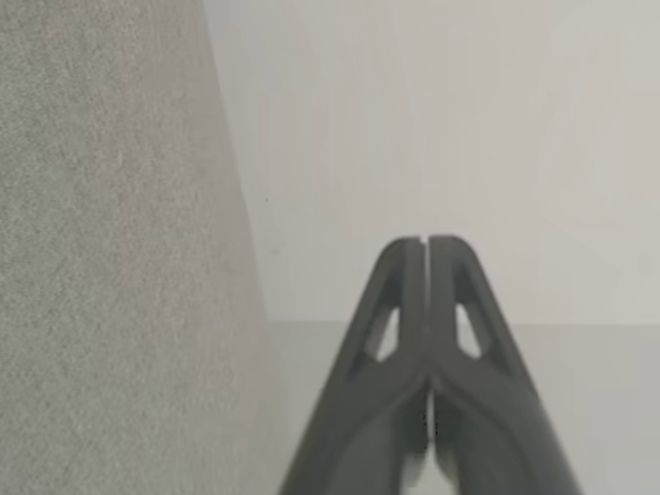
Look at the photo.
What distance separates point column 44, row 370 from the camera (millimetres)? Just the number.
264
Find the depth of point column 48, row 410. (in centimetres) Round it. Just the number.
27
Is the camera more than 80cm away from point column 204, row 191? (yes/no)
no
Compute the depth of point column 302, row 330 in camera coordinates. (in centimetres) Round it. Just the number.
82
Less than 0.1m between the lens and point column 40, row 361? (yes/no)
no
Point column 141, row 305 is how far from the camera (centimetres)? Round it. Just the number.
34
